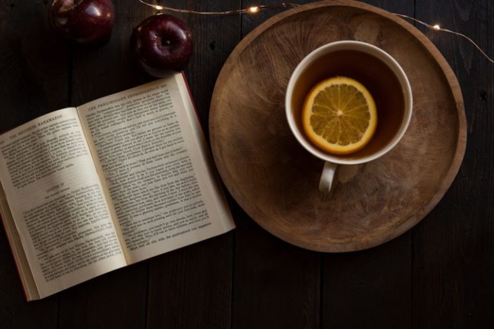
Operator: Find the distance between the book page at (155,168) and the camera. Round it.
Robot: 83 cm
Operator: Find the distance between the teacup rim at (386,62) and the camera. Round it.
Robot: 74 cm
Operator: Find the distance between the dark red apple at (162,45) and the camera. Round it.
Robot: 81 cm
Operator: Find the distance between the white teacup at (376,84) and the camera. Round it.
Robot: 77 cm
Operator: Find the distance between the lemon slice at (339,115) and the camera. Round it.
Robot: 76 cm
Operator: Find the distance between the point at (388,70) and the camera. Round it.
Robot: 74 cm
